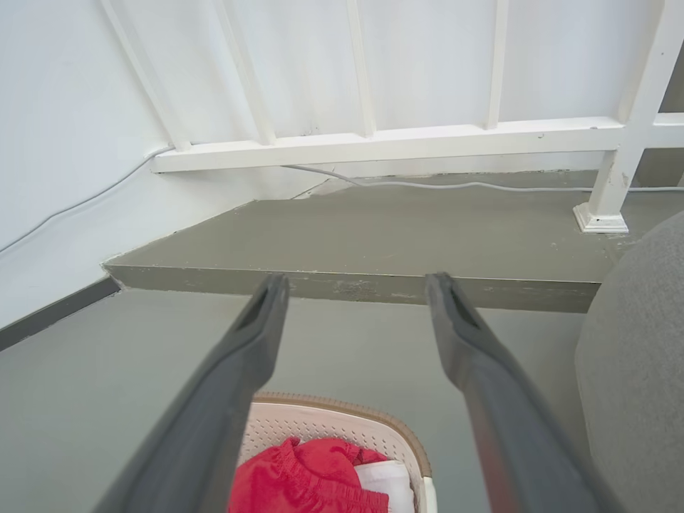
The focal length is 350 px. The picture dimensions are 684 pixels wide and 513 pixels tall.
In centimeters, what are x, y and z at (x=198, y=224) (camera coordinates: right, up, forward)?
(-34.5, 7.6, 84.6)

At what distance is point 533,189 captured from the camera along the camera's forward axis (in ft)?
2.295

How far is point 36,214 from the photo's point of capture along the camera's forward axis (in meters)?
0.672

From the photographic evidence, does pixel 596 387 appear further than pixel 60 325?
No

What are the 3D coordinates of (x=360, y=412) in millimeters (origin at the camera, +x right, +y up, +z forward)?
(20, -165, 368)

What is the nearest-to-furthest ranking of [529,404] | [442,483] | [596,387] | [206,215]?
[529,404], [596,387], [442,483], [206,215]

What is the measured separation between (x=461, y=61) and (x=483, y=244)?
0.379m

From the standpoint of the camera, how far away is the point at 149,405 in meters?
0.581

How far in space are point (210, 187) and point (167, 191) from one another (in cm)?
9.4

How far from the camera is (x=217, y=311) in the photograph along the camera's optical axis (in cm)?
71.5

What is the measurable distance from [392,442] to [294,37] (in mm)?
765

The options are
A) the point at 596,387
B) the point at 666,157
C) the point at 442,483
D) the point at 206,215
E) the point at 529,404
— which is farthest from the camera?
the point at 206,215

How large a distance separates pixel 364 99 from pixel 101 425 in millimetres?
688

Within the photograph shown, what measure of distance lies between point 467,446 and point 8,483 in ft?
2.300

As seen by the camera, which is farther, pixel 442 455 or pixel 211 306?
pixel 211 306

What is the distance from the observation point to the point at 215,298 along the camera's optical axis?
2.447 feet

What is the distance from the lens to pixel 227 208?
0.870 m

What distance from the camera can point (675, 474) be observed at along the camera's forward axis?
0.199 meters

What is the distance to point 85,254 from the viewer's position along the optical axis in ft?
2.489

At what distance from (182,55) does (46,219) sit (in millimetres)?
424

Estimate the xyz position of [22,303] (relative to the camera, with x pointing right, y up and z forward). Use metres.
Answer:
(-0.695, -0.103, 0.743)

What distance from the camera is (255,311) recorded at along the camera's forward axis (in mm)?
95

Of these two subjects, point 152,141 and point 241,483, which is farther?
point 152,141
